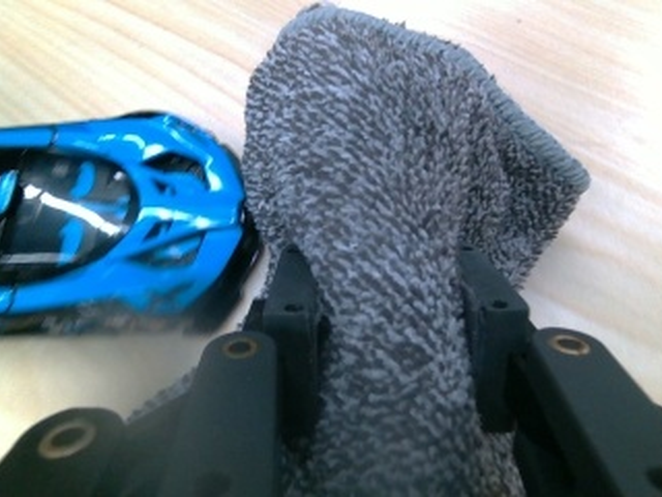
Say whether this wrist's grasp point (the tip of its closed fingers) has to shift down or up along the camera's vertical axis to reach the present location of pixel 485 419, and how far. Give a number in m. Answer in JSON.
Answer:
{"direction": "down", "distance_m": 0.022}

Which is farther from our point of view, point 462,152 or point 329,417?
point 462,152

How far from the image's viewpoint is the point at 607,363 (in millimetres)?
62

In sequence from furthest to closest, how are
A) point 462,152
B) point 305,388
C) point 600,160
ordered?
point 600,160, point 462,152, point 305,388

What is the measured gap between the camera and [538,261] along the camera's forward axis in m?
0.14

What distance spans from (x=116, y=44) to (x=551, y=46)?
0.577ft

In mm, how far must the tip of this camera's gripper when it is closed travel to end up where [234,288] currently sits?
47

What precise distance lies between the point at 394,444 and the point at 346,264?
29 millimetres

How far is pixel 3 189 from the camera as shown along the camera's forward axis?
0.412 ft

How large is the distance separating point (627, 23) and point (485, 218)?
135mm

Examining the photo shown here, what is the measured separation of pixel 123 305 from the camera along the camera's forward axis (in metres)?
0.12

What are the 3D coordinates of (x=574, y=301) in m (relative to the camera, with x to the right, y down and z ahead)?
(0.073, 0.016, 0.133)

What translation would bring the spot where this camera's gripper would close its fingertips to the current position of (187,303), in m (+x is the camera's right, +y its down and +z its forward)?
(-0.050, 0.009, 0.012)

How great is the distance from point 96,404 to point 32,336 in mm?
32

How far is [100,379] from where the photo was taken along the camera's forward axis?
0.441 feet

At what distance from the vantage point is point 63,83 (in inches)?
7.17

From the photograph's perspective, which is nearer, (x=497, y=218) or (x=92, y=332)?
(x=497, y=218)

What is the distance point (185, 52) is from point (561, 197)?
0.15 m

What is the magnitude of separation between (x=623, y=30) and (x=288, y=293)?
0.18m

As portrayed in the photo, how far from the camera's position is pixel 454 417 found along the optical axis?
0.07 meters

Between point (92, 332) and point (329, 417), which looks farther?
point (92, 332)

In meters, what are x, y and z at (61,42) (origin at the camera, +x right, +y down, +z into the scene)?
(-0.115, -0.088, 0.192)

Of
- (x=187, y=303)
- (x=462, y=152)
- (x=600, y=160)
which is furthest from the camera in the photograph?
(x=600, y=160)

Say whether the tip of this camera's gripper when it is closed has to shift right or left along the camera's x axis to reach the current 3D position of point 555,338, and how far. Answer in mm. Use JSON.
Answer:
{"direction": "right", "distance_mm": 24}

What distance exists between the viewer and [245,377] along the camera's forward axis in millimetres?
59

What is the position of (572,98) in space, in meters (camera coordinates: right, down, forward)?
(0.088, -0.055, 0.162)

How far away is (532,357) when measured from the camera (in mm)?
66
